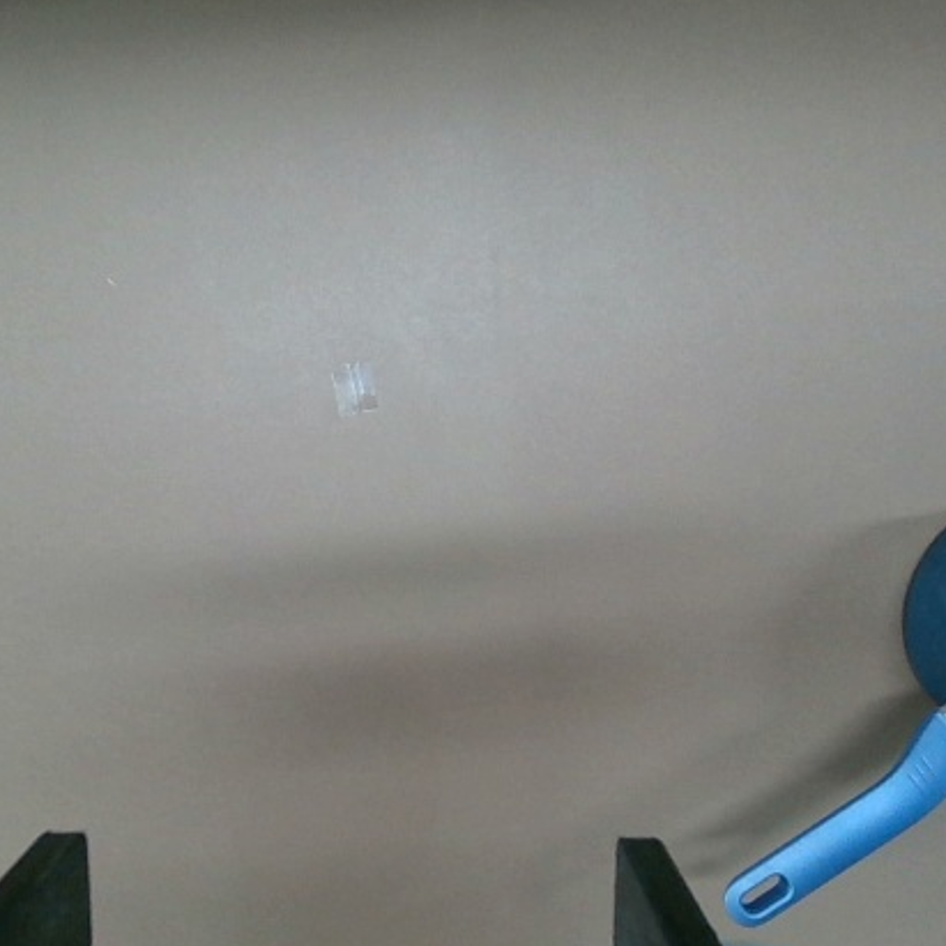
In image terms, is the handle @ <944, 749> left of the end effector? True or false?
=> false
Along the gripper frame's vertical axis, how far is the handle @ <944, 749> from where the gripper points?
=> down: 3.7 in
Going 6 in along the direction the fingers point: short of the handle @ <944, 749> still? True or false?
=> true
